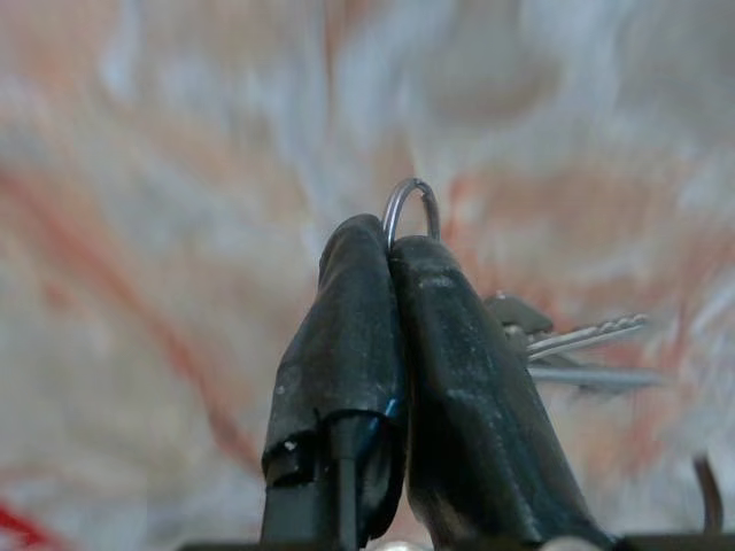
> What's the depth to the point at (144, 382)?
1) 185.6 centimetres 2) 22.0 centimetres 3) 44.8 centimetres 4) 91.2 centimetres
2
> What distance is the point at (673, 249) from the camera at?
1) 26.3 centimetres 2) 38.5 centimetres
1
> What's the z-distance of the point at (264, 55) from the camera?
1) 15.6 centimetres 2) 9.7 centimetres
1
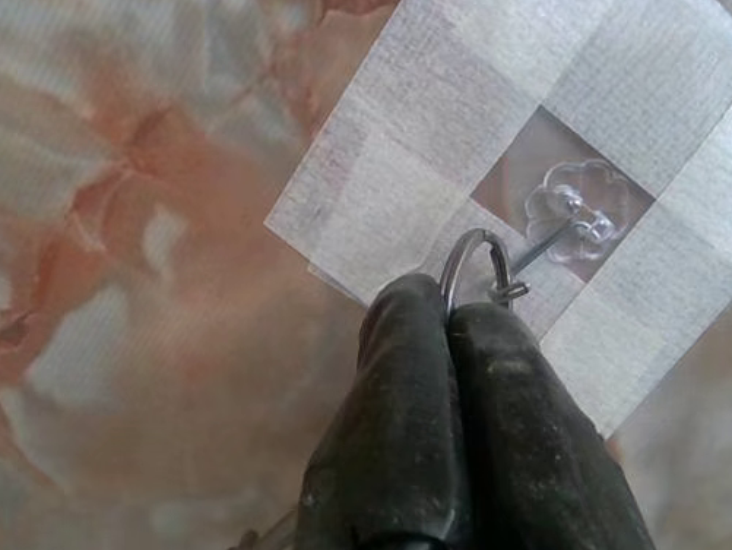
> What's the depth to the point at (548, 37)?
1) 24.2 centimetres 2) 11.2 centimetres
2
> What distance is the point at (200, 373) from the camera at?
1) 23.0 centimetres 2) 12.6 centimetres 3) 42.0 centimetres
2
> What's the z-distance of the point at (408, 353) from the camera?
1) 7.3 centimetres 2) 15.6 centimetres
1
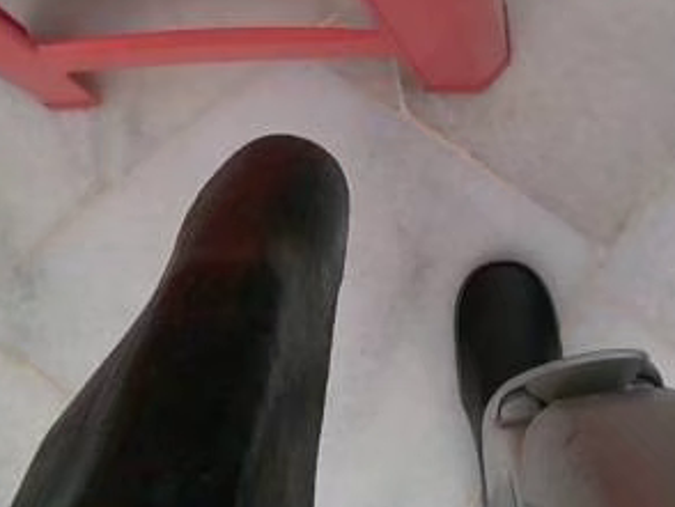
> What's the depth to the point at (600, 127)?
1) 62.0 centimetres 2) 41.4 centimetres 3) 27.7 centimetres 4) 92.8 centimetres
1
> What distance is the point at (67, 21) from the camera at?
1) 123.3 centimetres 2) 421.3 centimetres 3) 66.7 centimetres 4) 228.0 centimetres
3
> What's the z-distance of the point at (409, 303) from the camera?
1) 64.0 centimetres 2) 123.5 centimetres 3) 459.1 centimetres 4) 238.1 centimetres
1
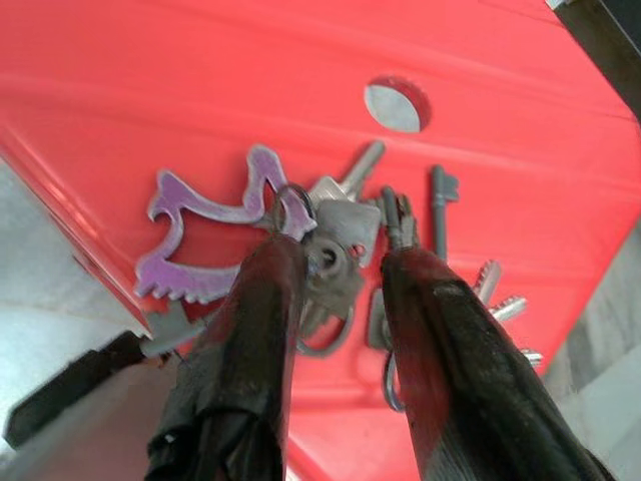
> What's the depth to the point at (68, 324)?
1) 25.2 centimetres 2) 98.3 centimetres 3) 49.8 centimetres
3
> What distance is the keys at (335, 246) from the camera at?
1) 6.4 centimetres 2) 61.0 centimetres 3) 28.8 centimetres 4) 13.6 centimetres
4
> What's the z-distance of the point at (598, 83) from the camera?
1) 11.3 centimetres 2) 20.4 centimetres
2
